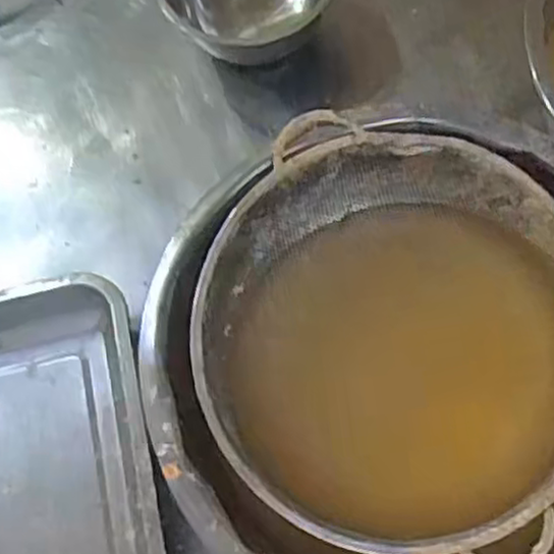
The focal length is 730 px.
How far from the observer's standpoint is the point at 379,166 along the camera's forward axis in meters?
0.584

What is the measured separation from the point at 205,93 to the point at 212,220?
291mm

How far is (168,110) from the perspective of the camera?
2.673 ft

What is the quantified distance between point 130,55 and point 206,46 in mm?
75

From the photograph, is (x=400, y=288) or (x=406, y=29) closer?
(x=400, y=288)

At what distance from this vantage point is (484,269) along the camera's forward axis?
24.26 inches

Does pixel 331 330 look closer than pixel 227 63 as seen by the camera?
Yes

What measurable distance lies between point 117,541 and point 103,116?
43.9 centimetres

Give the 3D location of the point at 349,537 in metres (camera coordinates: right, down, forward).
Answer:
(0.051, 0.181, 0.497)

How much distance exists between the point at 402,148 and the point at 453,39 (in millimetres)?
314

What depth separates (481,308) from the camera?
62.5 centimetres

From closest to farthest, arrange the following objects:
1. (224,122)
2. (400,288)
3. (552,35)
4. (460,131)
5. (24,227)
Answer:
(460,131)
(400,288)
(552,35)
(224,122)
(24,227)

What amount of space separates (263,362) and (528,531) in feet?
0.856

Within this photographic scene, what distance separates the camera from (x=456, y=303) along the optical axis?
0.628 meters

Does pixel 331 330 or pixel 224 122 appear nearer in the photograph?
pixel 331 330

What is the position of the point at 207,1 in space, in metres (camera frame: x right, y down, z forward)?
(-0.071, -0.292, 0.823)

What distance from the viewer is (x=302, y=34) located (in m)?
0.771

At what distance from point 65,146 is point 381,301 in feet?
1.398

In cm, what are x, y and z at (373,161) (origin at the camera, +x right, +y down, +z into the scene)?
(7.7, -9.1, 58.1)

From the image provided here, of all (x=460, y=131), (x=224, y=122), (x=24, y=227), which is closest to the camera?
(x=460, y=131)

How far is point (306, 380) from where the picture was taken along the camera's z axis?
0.646m

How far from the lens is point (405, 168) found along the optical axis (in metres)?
0.585

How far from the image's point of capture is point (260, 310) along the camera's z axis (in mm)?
623
